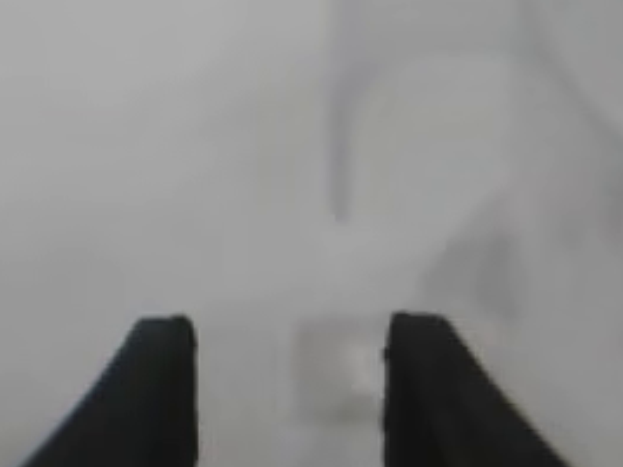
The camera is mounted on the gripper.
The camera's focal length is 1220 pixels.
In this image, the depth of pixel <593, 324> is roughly 192 mm.
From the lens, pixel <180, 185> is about 215 mm away.
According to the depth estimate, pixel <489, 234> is 204 mm from the camera.
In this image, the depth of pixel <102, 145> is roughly 222 mm.
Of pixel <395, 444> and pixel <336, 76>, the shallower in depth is pixel <395, 444>.
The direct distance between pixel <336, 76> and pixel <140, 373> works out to 130 mm.
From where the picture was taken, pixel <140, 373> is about 106 mm away.
